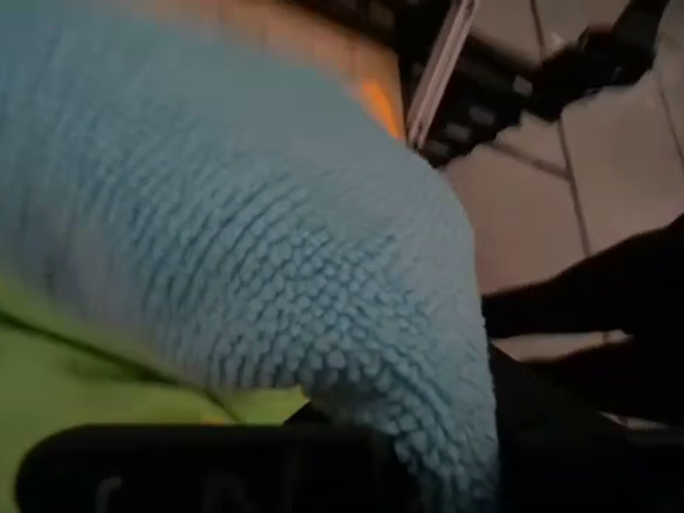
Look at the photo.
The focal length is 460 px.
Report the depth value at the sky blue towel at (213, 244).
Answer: 6.8 centimetres.
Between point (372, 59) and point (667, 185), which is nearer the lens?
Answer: Point (372, 59).
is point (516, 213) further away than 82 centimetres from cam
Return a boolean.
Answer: True
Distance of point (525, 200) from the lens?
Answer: 196.5 centimetres.
